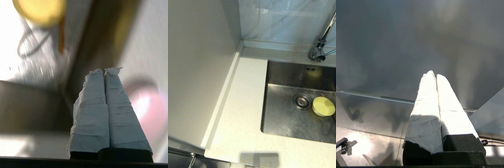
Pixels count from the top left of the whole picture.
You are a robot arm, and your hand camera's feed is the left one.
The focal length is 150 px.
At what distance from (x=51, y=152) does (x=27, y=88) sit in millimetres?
219

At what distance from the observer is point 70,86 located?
0.455 metres

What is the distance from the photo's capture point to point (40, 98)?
428 millimetres

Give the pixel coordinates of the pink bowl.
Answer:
[153, 109]

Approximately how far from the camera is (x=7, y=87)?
0.420 metres

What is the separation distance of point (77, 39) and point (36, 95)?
0.203 metres

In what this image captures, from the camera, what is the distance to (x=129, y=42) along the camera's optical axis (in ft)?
0.937

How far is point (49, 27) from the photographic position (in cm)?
41.7

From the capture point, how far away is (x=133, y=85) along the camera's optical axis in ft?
1.005

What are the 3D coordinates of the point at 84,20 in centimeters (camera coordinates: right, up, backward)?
(0.0, 18.2, -43.0)

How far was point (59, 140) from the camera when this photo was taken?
0.980 feet

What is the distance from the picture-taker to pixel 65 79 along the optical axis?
478 millimetres

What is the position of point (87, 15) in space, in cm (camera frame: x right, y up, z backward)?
(1.1, 19.0, -42.1)
